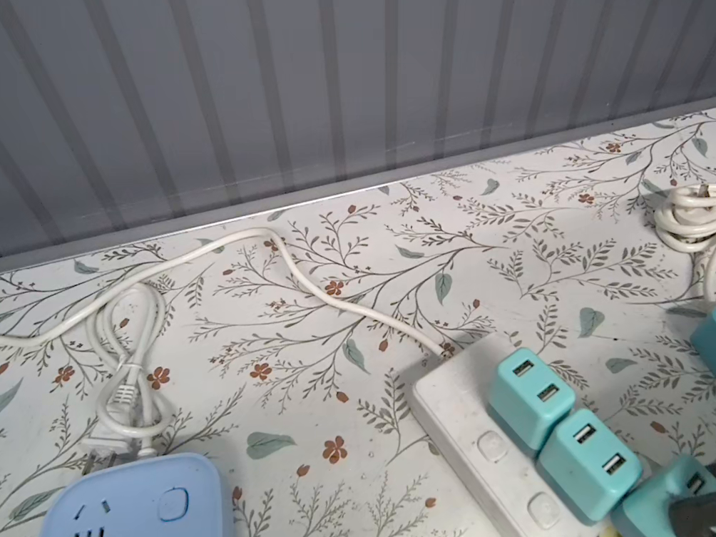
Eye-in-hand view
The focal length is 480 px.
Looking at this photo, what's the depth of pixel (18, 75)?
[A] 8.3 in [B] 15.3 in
B
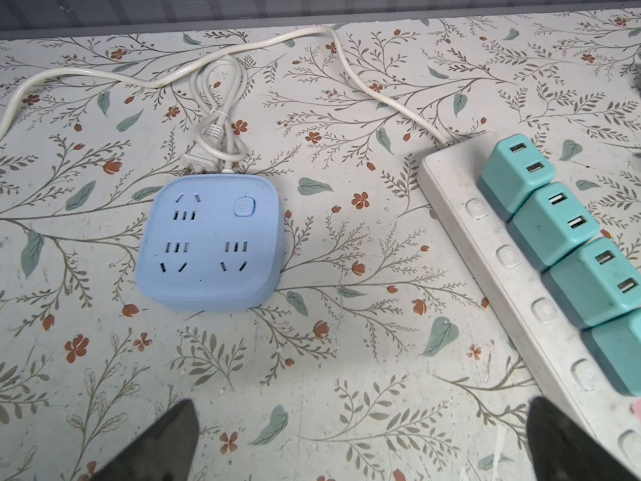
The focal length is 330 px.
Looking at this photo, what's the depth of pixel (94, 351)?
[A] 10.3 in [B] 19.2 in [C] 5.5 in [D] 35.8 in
A
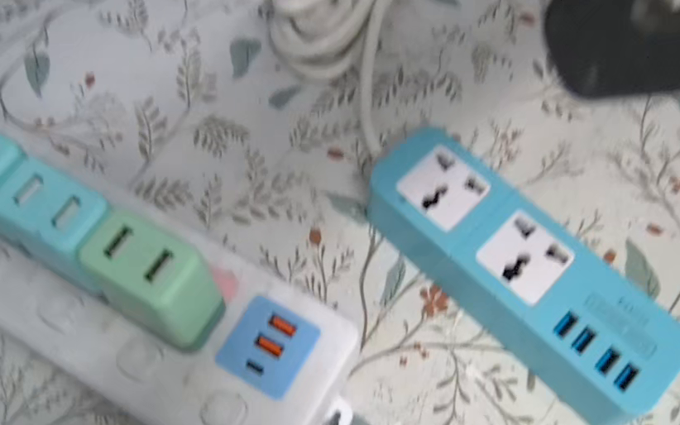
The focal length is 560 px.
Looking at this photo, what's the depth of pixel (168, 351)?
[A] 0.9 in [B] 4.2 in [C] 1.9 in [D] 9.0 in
D
